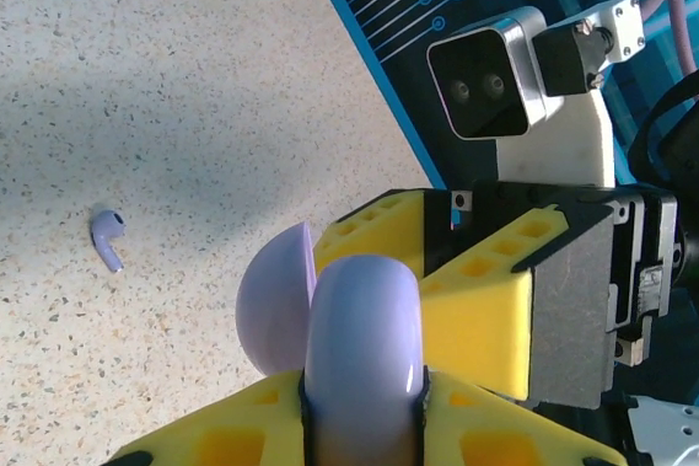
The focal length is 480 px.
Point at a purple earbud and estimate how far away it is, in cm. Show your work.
Location: (108, 226)
Endpoints: (108, 209), (108, 267)
Span in the image = 267 - 209 = 58 px
Physical span: about 3.0 cm
Distance from the camera = focal length * physical span / span in the image = 480 * 3.0 / 58 = 24.8 cm
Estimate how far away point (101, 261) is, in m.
0.251
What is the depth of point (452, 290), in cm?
12.4
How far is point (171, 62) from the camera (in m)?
0.345
